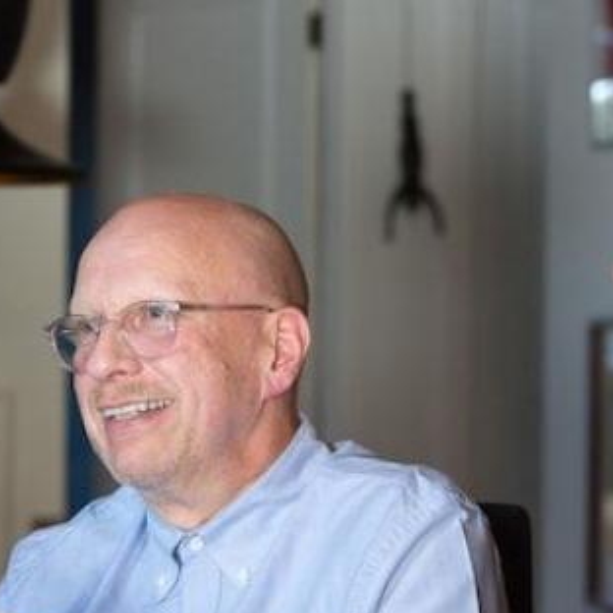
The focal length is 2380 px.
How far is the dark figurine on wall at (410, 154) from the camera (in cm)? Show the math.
Endpoints: (414, 90), (431, 227)
Actual size: about 29.7 cm
Size in pixels = sqrt((431 - 414)^2 + (227 - 90)^2) = 138 px
Depth = focal length * actual size / size in pixels = 2380 * 29.7 / 138 = 512.2 cm
